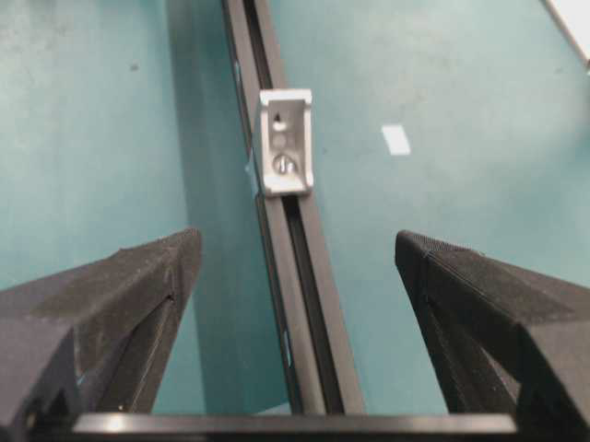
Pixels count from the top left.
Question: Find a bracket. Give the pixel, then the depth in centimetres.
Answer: x=284, y=142, 22.1 centimeters

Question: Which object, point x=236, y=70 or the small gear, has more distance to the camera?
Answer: I can't spot any small gear.

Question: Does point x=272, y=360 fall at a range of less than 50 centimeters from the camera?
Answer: Yes.

